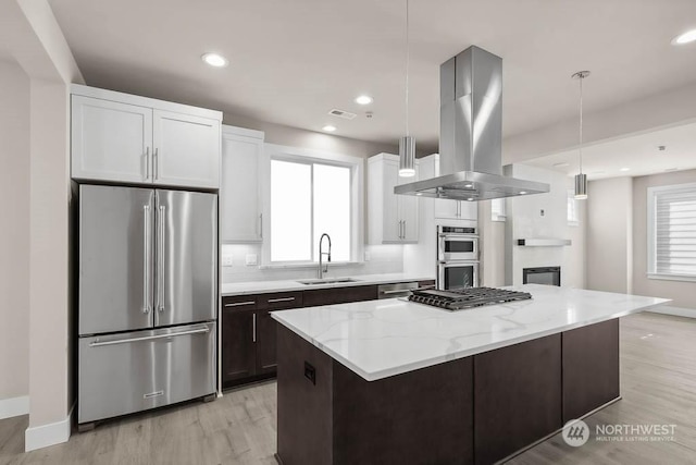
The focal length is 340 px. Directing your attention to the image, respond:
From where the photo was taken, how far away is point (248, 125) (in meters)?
3.87

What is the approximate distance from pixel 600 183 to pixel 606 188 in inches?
6.3

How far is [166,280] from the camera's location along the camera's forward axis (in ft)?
8.91

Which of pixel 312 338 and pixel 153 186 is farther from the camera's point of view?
pixel 153 186

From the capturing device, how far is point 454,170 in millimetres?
2594

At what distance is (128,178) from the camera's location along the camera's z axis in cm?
264

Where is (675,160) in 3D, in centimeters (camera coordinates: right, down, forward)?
(489, -107, 513)

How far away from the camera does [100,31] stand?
2.25 metres

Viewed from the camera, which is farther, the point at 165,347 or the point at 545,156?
the point at 545,156

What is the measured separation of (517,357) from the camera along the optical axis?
2.15 meters

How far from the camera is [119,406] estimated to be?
2.52 metres

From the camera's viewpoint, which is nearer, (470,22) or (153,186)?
(470,22)

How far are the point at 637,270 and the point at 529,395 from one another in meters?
6.26

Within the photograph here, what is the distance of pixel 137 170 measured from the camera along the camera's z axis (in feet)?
8.79

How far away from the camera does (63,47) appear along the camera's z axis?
2275 millimetres

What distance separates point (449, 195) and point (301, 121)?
6.61 feet

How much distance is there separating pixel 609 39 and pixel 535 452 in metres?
2.79

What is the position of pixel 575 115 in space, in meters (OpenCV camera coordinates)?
(2.51, -1.28, 3.79)

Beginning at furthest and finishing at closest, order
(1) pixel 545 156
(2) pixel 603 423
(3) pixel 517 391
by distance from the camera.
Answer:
1. (1) pixel 545 156
2. (2) pixel 603 423
3. (3) pixel 517 391

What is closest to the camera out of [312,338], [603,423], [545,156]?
[312,338]

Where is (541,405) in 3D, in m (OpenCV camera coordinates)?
(1.28, 1.15, 2.29)

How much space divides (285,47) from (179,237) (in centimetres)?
167

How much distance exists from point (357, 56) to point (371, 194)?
2.22m
